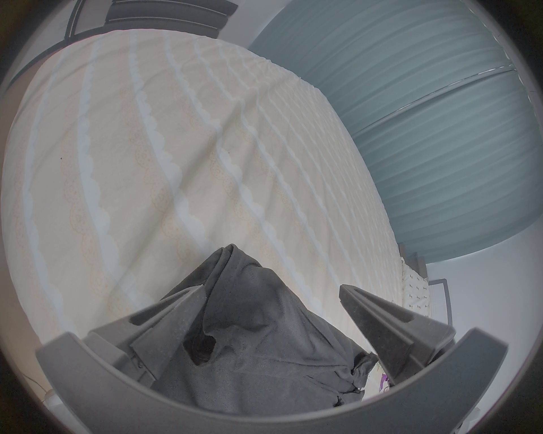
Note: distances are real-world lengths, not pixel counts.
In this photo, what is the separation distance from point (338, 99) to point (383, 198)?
1.10 meters

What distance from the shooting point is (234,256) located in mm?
130

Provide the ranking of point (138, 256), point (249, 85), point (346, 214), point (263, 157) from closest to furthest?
point (138, 256) → point (263, 157) → point (249, 85) → point (346, 214)

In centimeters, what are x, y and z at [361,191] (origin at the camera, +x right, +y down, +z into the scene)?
(38.4, -11.0, 56.2)

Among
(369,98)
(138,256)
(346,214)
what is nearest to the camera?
(138,256)

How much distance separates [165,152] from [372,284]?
596 mm

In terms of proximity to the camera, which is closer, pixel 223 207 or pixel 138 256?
pixel 138 256

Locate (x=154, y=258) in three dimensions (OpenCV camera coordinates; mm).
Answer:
(-98, 35, 102)

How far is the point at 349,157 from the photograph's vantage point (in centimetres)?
61.4

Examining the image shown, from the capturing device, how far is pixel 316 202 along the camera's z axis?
0.930 feet

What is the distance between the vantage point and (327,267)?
0.831ft

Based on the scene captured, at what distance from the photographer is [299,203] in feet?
0.81

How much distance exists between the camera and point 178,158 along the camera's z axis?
12.6cm

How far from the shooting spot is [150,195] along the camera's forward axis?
0.334 feet

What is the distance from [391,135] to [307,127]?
1252 millimetres

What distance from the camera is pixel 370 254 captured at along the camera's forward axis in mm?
441

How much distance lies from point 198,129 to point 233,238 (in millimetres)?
142

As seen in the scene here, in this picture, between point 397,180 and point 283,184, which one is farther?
point 397,180

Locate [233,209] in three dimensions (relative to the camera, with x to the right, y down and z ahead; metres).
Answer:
(-0.043, -0.008, 0.165)

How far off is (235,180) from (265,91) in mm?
314

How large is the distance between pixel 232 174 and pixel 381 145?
1.54 m

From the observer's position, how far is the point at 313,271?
22.4 centimetres
